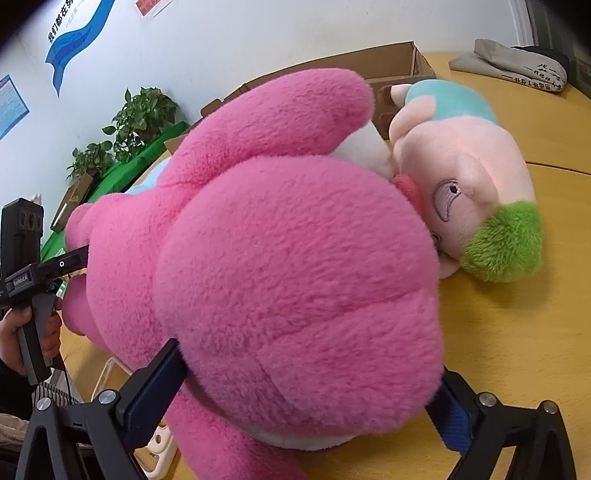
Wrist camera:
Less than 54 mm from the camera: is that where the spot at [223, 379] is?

Nope.

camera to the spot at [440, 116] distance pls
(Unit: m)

~0.146 m.

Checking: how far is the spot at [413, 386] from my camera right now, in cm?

~6.0 cm.

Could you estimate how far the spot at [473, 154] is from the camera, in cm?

~11.4 cm.

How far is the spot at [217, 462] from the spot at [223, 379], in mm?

~58 mm.

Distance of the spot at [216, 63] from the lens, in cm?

~100.7 cm.

